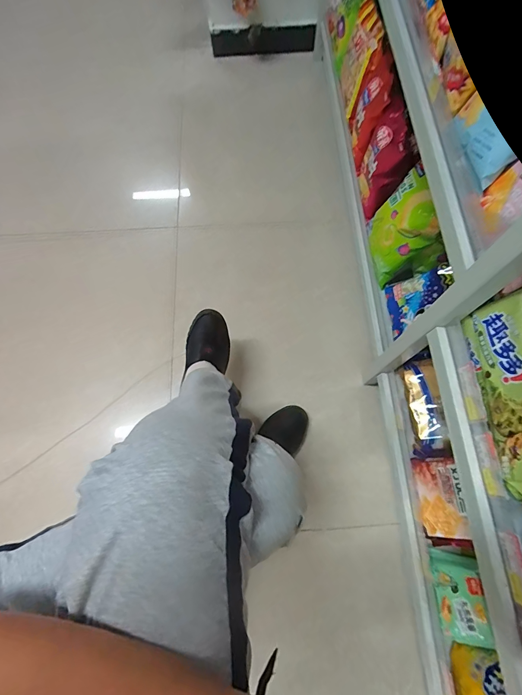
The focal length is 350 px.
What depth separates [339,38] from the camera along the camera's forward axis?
3.095 ft

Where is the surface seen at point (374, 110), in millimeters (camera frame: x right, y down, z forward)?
(259, -542, 764)

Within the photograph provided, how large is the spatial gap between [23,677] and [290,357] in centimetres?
77.0

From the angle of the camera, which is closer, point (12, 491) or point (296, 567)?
point (296, 567)

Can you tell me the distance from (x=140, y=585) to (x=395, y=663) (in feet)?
2.302

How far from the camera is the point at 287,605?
73.2 centimetres

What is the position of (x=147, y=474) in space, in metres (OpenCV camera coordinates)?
(-0.084, 0.093, 0.263)

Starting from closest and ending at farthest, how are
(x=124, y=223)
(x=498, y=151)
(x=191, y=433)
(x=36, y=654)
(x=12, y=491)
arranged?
1. (x=36, y=654)
2. (x=191, y=433)
3. (x=498, y=151)
4. (x=12, y=491)
5. (x=124, y=223)

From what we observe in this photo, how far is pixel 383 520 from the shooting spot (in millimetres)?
756

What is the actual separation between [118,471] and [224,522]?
0.091 metres

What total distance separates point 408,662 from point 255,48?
1.851 m

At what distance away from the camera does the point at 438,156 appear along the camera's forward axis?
461mm

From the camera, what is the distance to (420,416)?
64.9 cm

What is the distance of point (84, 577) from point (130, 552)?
40 millimetres

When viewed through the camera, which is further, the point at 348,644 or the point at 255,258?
the point at 255,258

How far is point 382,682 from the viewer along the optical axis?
0.665 meters

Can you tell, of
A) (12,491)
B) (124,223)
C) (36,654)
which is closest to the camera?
(36,654)

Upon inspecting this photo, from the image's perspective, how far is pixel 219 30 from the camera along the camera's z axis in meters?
1.182

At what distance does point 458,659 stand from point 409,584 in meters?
0.149

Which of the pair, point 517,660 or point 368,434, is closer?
point 517,660

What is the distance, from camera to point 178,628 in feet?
0.848

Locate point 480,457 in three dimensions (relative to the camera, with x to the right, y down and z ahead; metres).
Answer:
(0.269, 0.134, 0.419)

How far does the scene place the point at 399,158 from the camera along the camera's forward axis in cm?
68.2
